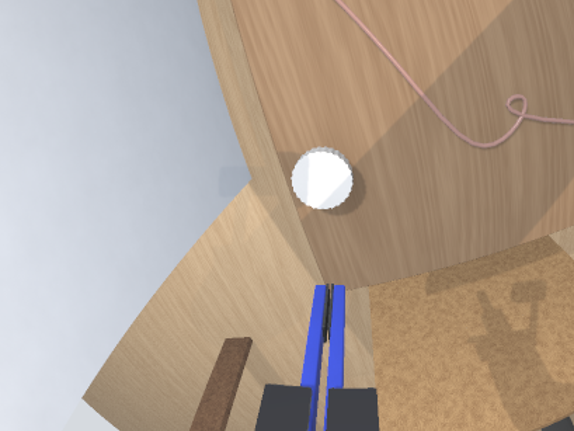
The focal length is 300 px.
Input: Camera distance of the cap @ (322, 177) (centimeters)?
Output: The cap @ (322, 177) sits about 25.0cm away.
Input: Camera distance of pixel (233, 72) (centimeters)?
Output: Pixel (233, 72) sits about 88.3cm away.
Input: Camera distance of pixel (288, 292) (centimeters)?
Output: Pixel (288, 292) sits about 123.1cm away.
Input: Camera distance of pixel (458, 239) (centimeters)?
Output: Pixel (458, 239) sits about 26.7cm away.
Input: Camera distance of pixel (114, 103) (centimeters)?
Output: Pixel (114, 103) sits about 47.1cm away.
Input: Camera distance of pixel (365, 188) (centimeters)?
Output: Pixel (365, 188) sits about 26.4cm away.
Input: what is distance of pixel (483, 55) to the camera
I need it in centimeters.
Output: 18.7cm.
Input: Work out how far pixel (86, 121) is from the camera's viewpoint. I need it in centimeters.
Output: The depth is 40.6cm.
